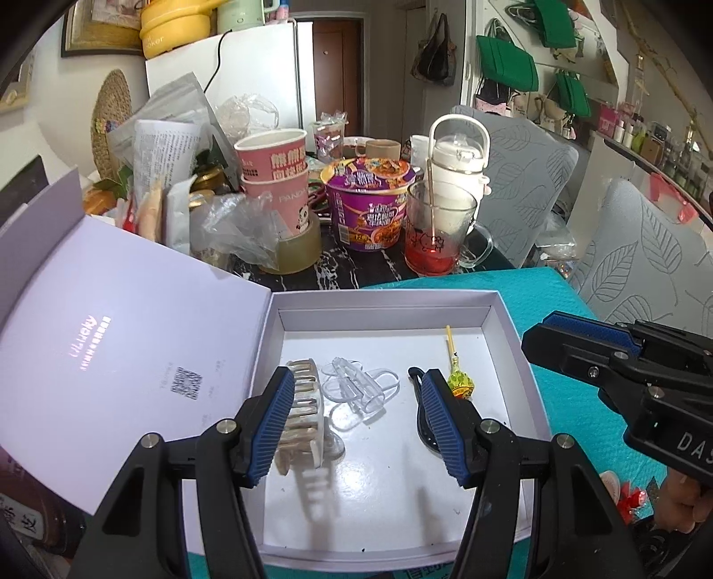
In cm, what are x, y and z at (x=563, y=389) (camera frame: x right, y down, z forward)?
(22.6, 9.6, 22.3)

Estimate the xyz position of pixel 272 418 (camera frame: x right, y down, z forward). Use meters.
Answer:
(-0.029, 0.041, 0.086)

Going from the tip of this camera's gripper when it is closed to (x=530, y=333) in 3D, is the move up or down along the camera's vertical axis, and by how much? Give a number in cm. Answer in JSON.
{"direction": "up", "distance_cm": 2.0}

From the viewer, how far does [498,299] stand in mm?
243

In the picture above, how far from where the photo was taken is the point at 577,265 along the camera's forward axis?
37.6 centimetres

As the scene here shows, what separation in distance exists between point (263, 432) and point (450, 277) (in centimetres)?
30.7

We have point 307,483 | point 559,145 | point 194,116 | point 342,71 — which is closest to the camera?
point 307,483

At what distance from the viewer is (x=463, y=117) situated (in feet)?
1.032

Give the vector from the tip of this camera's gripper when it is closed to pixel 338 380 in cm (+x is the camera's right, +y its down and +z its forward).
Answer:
(-1.5, 3.7, 11.2)

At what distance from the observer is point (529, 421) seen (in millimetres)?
176

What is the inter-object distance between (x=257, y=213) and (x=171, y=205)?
3.87 inches

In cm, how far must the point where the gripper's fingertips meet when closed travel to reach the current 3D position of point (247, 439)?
6.8

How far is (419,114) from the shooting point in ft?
6.643

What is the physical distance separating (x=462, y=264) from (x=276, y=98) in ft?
2.360

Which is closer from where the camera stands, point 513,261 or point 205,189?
point 205,189

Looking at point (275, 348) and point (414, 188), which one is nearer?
point (275, 348)

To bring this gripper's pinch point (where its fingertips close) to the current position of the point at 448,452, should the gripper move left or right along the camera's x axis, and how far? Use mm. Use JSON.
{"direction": "right", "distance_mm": 30}

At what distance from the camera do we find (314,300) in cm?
25.1

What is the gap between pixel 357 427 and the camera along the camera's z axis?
0.698 feet

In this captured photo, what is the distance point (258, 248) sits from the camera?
0.863ft

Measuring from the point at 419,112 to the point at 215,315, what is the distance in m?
2.617

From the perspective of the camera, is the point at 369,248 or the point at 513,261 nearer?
the point at 369,248

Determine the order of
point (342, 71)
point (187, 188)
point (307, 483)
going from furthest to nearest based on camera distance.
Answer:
point (342, 71) → point (187, 188) → point (307, 483)

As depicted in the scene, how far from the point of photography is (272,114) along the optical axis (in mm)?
466

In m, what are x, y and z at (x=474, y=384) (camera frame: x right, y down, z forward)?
(0.114, 0.080, 0.237)

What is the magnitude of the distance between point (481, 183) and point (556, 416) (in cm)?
32.8

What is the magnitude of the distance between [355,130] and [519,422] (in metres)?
3.983
